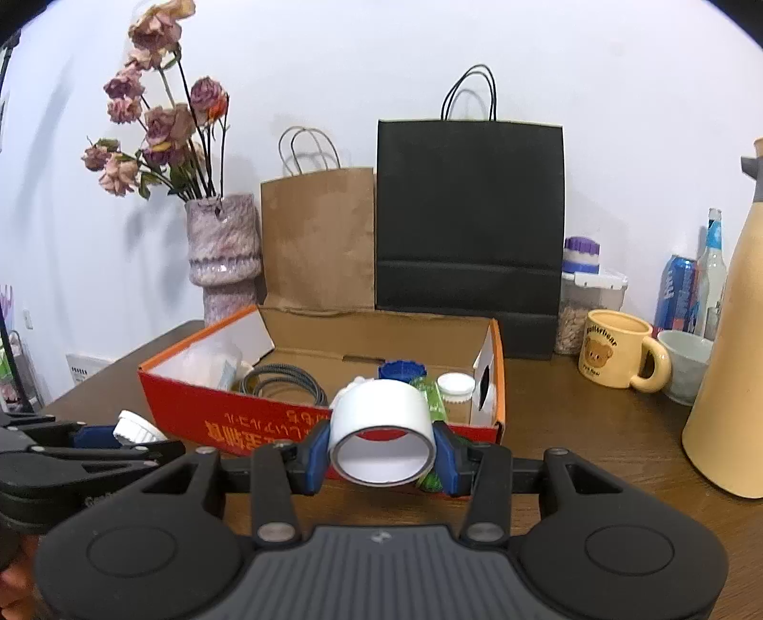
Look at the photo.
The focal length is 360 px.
true width of the white tape roll at (382, 403)	0.038 m
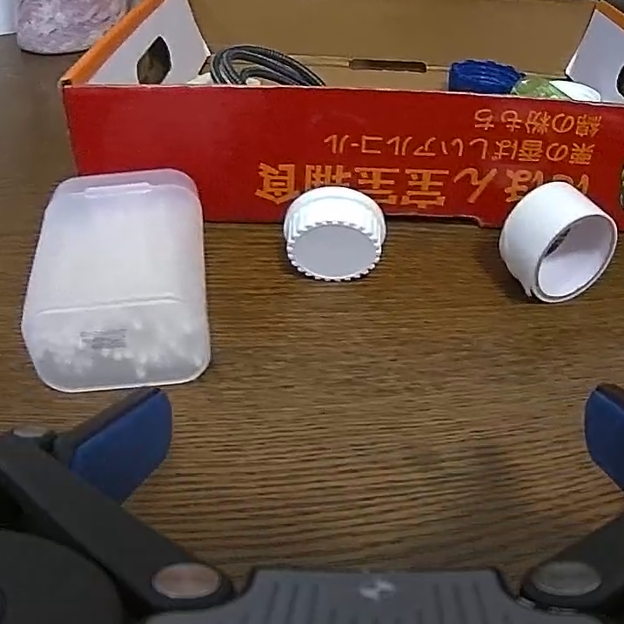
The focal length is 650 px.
true width of the white ribbed cap at (337, 229)	0.039 m
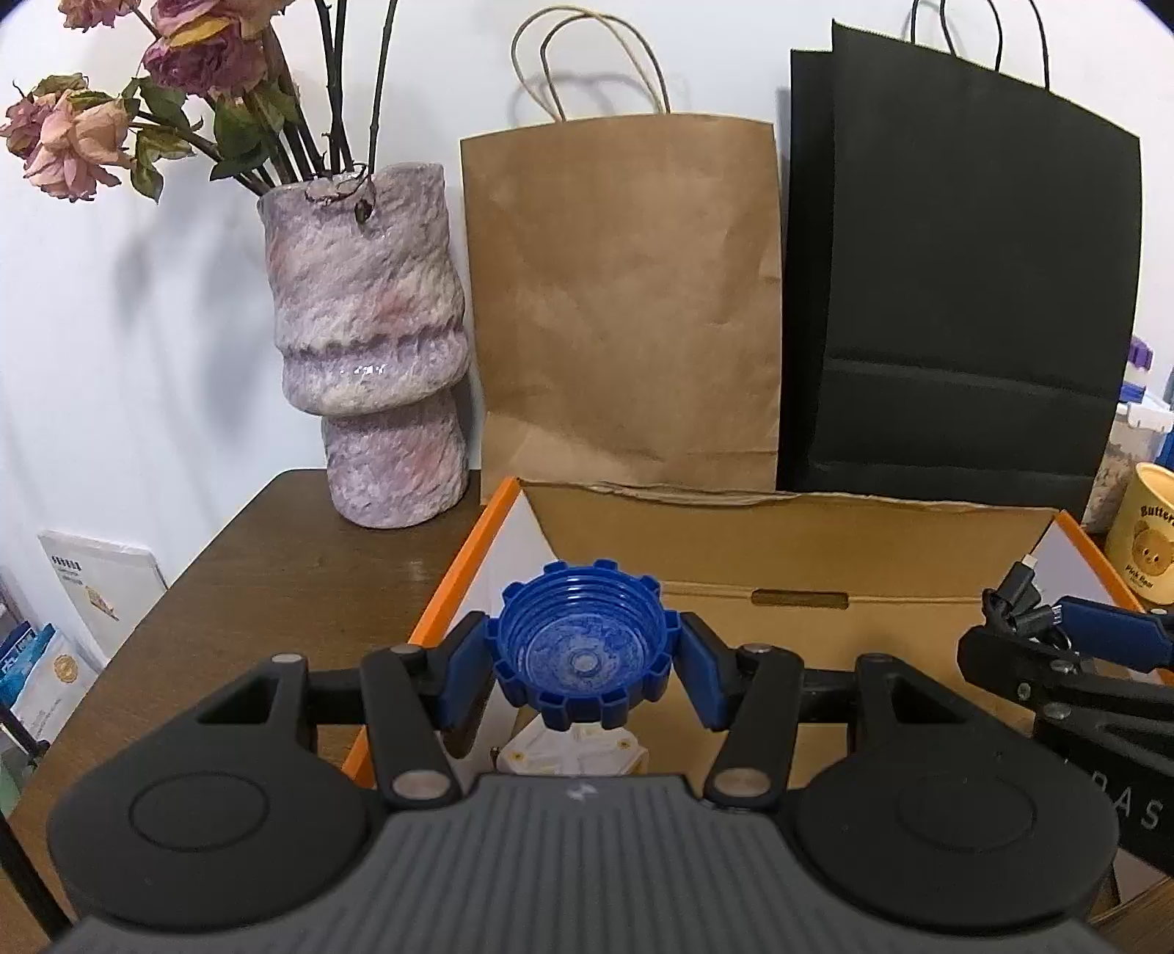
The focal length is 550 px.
true width of the blue cap at (580, 643)	0.049 m
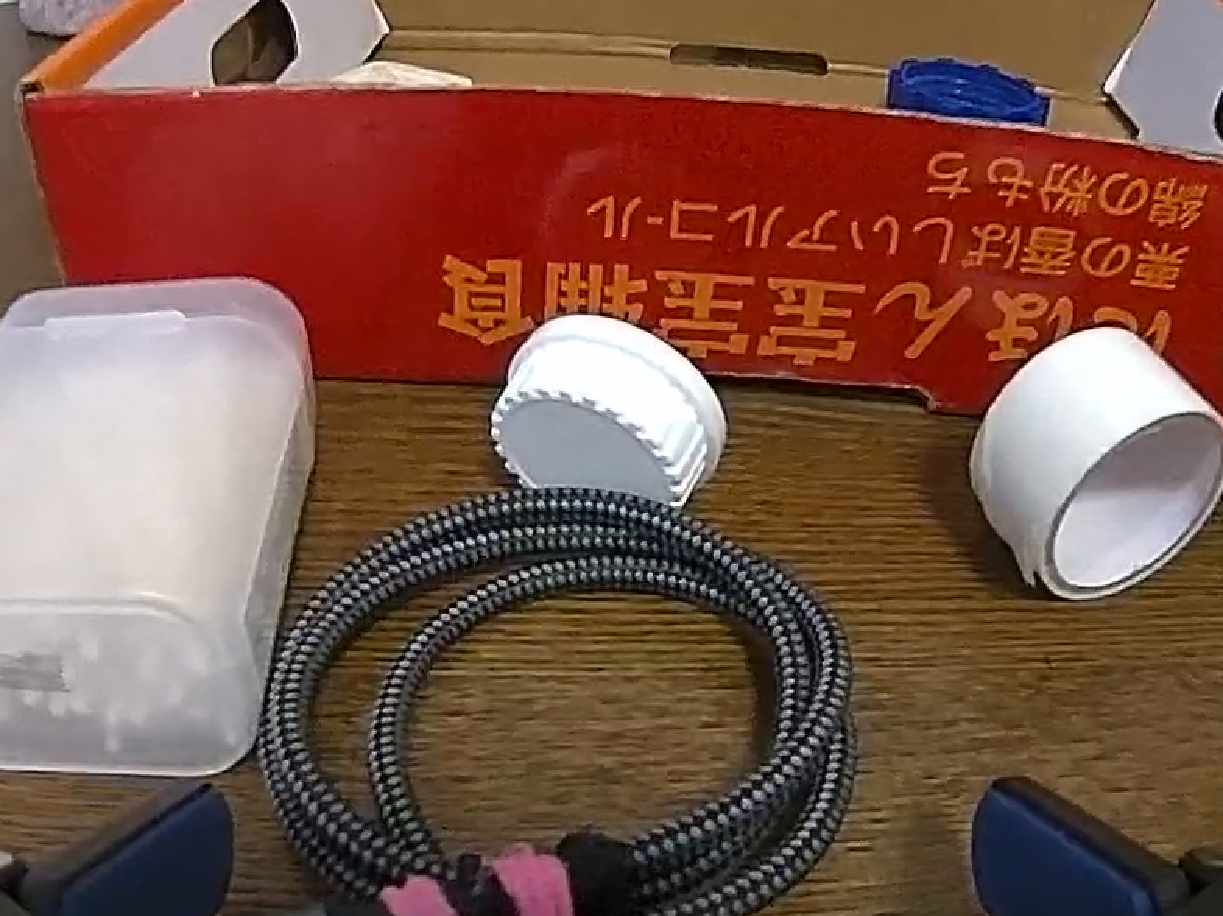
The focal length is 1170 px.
true width of the white ribbed lid at (597, 408)	0.038 m
